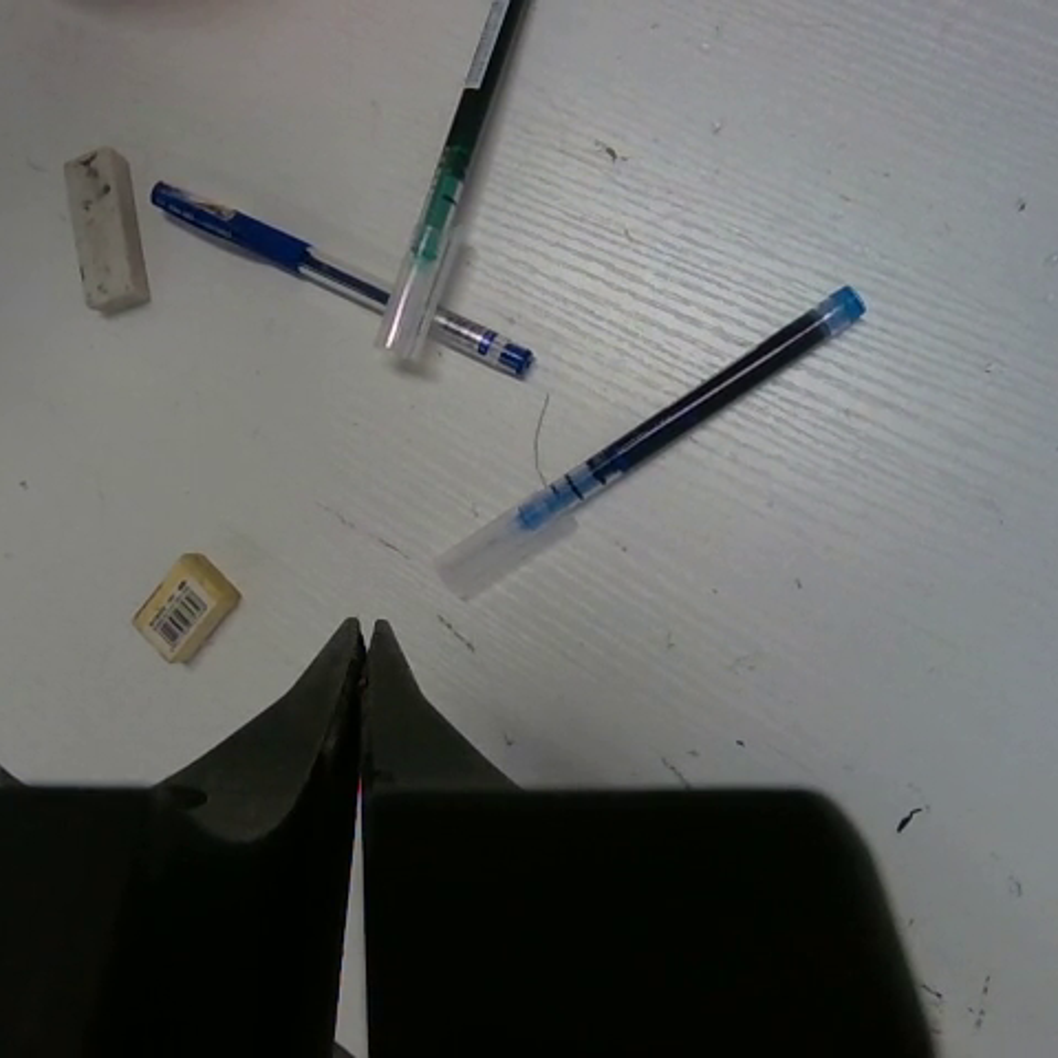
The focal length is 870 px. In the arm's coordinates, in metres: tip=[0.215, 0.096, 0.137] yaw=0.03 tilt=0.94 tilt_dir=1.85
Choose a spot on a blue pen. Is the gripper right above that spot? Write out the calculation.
Blue pen: pixel (541, 519)
Where the gripper would land: (510, 601)
Offset right in the image ~ 0.010 m
Offset up in the image ~ 0.026 m
Image right, in the arm's axes = (cos(yaw), sin(yaw)) = (cos(0.03), sin(0.03)) = (1.000, 0.030)
Image up, in the arm's axes = (-sin(yaw), cos(yaw)) = (-0.030, 1.000)
Move = offset right * image right + offset up * image up = 0.010 * (1.000, 0.030) + 0.026 * (-0.030, 1.000) = (0.009, 0.026) m
Goal = tip + move = (0.215, 0.096) + (0.009, 0.026) = (0.224, 0.122) m
Distance to move = sqrt(0.009**2 + 0.026**2) = 0.028 m
Lined up (within 0.02 m)? 0.028 >= 0.02, so no
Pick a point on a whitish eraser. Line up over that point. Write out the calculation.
Whitish eraser: pixel (100, 177)
Where the gripper would land: (510, 601)
Offset right in the image ~ -0.146 m
Offset up in the image ~ 0.147 m
Image right, in the arm's axes = (cos(yaw), sin(yaw)) = (cos(0.03), sin(0.03)) = (1.000, 0.030)
Image up, in the arm's axes = (-sin(yaw), cos(yaw)) = (-0.030, 1.000)
Move = offset right * image right + offset up * image up = -0.146 * (1.000, 0.030) + 0.147 * (-0.030, 1.000) = (-0.150, 0.143) m
Goal = tip + move = (0.215, 0.096) + (-0.150, 0.143) = (0.065, 0.239) m
Distance to move = sqrt((-0.150)**2 + 0.143**2) = 0.207 m
Lined up before the move (within 0.02 m)? 0.207 >= 0.02, so no
